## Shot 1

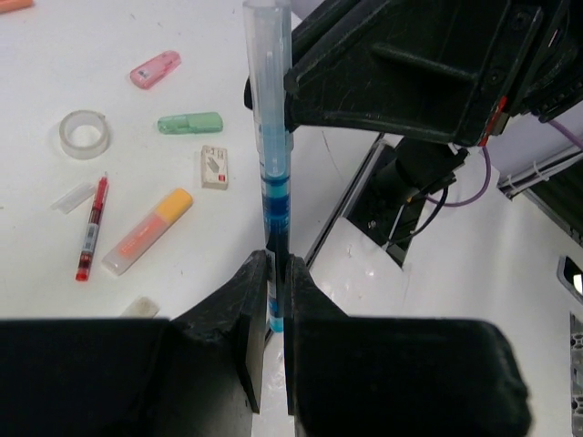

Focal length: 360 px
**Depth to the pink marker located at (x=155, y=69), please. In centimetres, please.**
It's roughly 46.8 centimetres from the lens.

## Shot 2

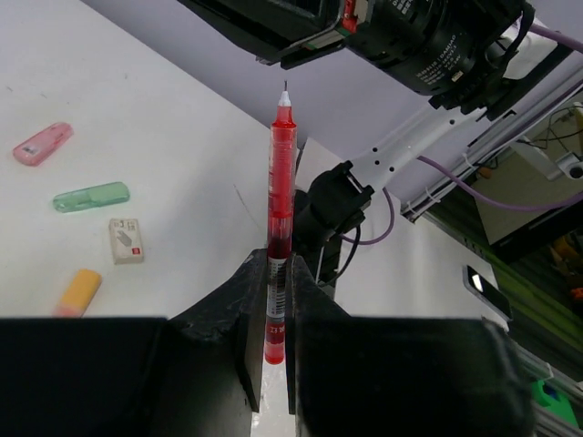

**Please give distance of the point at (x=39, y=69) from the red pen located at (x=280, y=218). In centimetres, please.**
55.8 centimetres or so.

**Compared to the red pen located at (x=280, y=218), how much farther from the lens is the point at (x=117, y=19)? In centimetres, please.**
Roughly 56.7 centimetres.

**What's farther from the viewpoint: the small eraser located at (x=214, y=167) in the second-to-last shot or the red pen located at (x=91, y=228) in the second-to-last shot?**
The small eraser is the more distant one.

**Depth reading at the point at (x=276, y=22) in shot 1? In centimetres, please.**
Approximately 8.4 centimetres.

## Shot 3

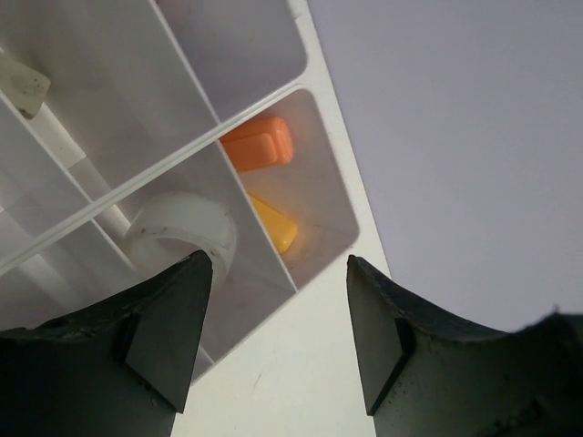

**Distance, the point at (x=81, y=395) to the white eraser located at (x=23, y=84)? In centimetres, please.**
~15.9 centimetres

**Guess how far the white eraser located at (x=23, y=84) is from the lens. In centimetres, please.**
I'd say 16.0 centimetres.

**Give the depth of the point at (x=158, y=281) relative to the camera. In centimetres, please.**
Roughly 10.6 centimetres.

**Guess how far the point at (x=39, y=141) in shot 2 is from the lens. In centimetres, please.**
42.6 centimetres, roughly.

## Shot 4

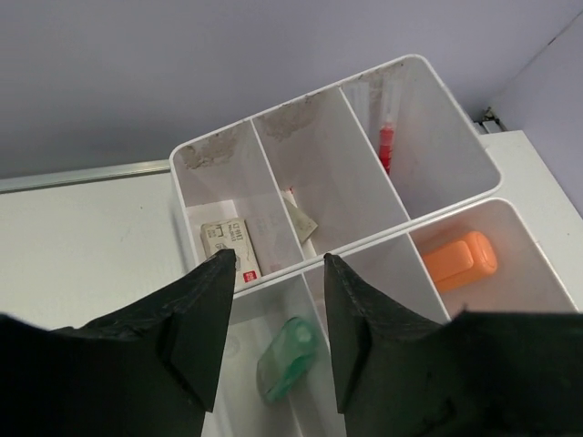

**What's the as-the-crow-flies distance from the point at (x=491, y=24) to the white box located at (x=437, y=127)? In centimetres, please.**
The distance is about 20.5 centimetres.

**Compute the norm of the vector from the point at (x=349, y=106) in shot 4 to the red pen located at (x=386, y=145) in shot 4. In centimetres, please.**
4.1 centimetres or so.

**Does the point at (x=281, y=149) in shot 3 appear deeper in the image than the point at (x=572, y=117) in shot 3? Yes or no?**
no

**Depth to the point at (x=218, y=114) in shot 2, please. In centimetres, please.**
Estimated at 67.6 centimetres.

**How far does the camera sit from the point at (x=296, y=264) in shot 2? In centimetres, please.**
Around 12.7 centimetres.

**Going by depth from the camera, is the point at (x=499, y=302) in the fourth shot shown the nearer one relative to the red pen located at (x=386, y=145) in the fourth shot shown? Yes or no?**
yes

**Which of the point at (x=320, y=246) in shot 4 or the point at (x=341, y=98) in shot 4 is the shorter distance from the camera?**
It's the point at (x=341, y=98) in shot 4.

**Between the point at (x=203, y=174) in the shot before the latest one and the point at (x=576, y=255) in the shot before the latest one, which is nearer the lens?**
The point at (x=203, y=174) in the shot before the latest one is nearer.

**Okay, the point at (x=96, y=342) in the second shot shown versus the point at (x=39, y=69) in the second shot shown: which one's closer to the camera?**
Closer: the point at (x=96, y=342) in the second shot shown

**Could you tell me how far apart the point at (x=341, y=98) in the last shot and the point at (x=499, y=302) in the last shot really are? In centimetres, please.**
Around 13.9 centimetres, point to point.

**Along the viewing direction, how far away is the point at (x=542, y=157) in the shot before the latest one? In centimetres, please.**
Its depth is about 39.4 centimetres.

